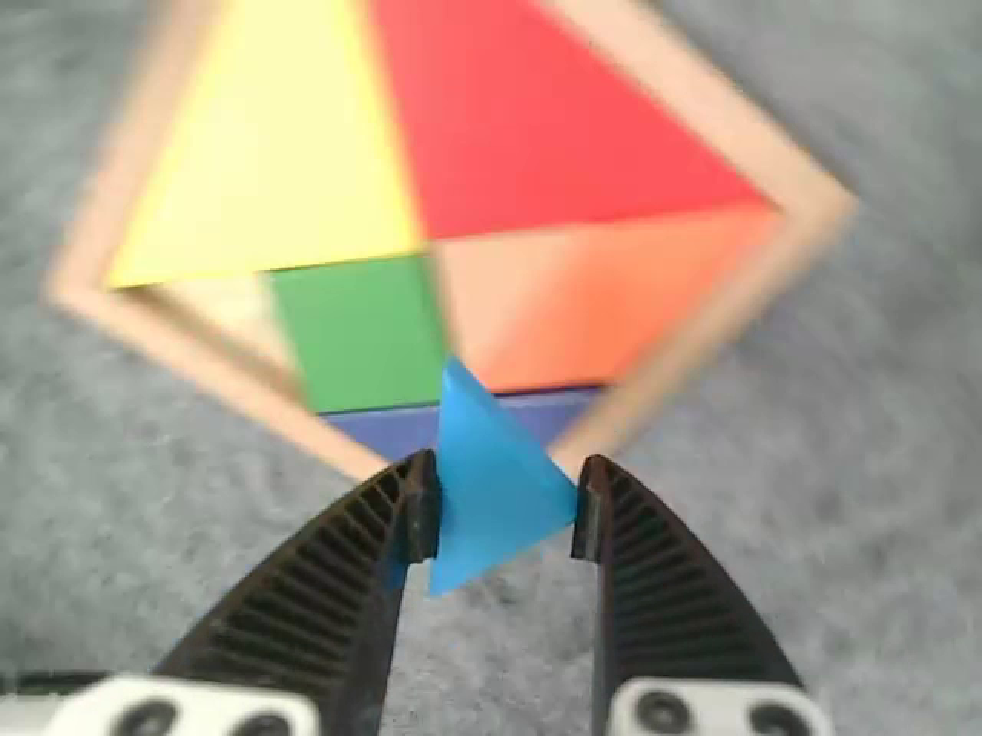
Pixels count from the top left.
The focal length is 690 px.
### If the box drawn around the small blue triangle seen at <510, 497> is expanded until it covers the green square too, which vertical edge of the box stays where it was, the right or left one?
[a] left [b] right
b

### If you sort the small blue triangle seen at <510, 497> and the green square by negative x ascending, which is at index 0, the small blue triangle seen at <510, 497> or the green square?
[a] the small blue triangle [b] the green square
a

### To spot the yellow triangle seen at <278, 175> near the beginning of an edge-to-edge sweep of the photo, should the sweep begin at the left or right edge?
[a] left [b] right
a

